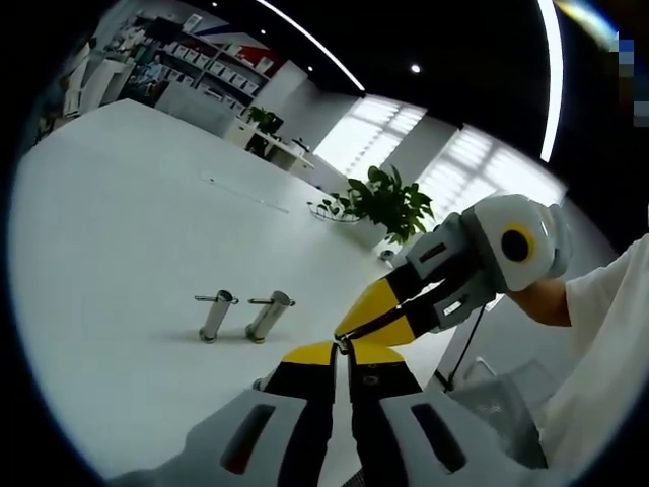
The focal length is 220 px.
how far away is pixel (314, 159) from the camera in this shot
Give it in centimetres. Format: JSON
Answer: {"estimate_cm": 391.7}
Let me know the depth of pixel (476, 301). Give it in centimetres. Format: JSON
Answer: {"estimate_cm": 14.1}
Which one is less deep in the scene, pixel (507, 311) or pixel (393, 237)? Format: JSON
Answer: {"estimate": "pixel (393, 237)"}
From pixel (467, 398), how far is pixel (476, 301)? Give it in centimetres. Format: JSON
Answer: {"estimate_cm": 21.7}
